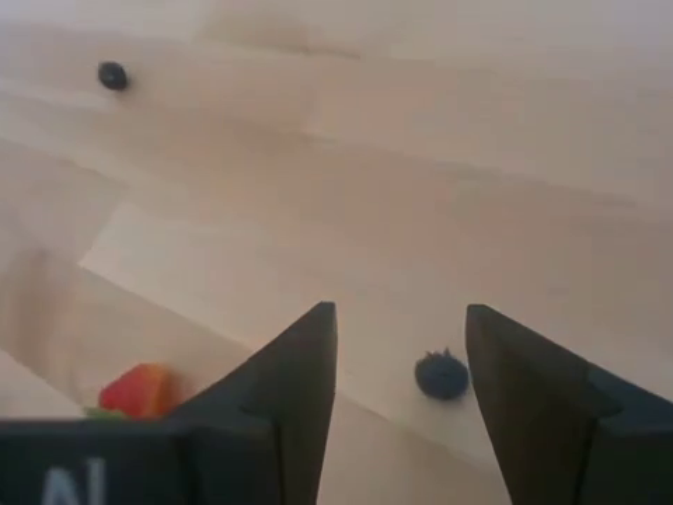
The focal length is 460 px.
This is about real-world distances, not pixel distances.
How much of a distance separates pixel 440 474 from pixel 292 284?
81mm

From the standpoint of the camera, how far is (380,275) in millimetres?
157

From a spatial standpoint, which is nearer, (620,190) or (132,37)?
(620,190)

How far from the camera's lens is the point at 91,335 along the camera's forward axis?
19.8cm

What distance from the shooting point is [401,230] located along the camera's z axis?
162 millimetres

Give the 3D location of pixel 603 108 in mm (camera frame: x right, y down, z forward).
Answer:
(93, -50, 153)

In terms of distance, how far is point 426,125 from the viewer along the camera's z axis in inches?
7.06

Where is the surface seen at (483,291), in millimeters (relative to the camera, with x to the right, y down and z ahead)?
(46, 12, 141)

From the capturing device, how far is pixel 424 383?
0.136 m

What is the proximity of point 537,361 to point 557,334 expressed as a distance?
0.191 feet

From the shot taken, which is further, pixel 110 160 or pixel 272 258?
pixel 110 160

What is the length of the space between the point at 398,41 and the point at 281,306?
13.2 cm

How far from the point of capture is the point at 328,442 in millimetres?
139

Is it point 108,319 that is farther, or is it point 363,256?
point 108,319

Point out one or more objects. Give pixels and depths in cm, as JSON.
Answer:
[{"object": "dark berry", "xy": [440, 375], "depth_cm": 13.5}]

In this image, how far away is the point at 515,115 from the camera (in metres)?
0.166

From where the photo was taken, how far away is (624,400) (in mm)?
61

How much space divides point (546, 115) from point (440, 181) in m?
0.045
